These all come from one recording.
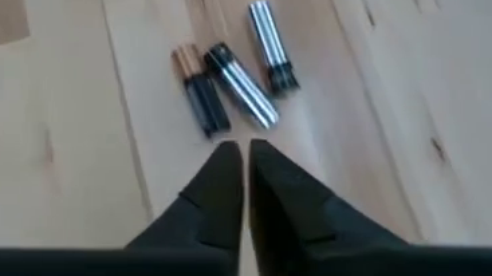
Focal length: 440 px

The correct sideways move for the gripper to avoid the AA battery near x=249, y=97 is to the left.
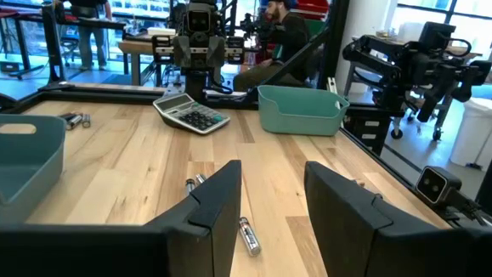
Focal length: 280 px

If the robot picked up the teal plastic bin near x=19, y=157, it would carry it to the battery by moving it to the right in the frame.
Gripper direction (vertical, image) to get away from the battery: up.
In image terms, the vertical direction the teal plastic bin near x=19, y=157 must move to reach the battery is down.
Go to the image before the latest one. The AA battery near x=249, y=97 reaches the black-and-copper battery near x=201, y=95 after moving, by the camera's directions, 2.4 cm left, 0.1 cm up and 0.1 cm forward.
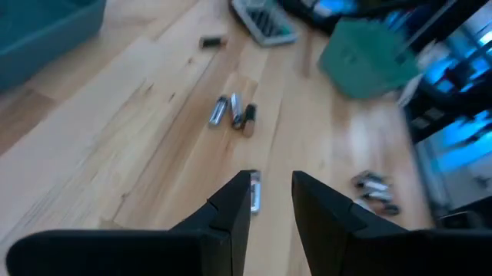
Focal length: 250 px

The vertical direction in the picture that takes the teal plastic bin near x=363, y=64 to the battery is down.
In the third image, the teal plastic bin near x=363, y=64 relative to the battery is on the right.
